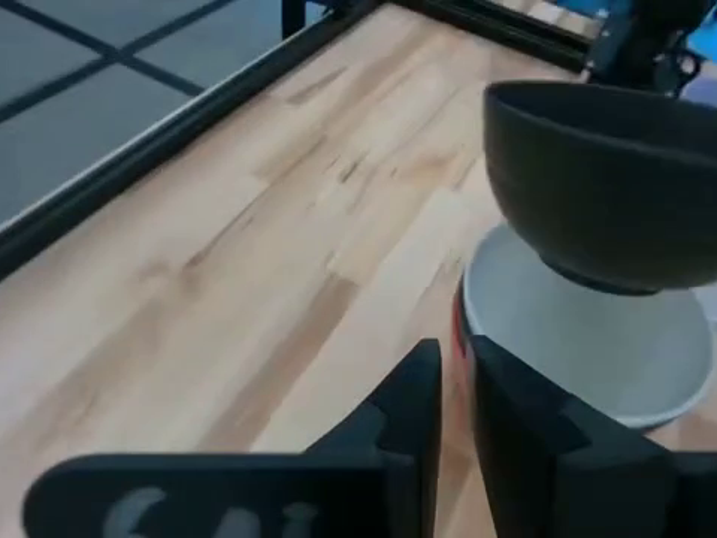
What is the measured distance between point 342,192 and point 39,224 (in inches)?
9.51

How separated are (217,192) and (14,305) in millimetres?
173

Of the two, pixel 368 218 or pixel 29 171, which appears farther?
pixel 29 171

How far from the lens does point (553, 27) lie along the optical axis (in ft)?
2.222

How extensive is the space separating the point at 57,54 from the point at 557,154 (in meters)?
2.386

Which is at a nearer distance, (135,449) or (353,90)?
(135,449)

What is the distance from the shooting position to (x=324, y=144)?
0.502 m

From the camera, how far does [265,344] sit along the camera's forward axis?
35.9cm

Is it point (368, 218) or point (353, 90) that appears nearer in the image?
point (368, 218)

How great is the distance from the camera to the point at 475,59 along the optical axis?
640 millimetres

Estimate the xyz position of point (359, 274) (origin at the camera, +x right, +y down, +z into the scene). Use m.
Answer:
(0.002, 0.004, 0.404)

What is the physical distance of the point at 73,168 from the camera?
1641 millimetres

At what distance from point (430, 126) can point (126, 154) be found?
30.6 cm

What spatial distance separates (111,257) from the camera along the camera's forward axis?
397mm

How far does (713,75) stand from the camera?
0.690m

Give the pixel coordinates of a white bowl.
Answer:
(595, 344)

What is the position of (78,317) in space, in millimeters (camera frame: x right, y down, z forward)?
(-198, 35, 362)

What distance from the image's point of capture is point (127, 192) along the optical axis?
0.440 m
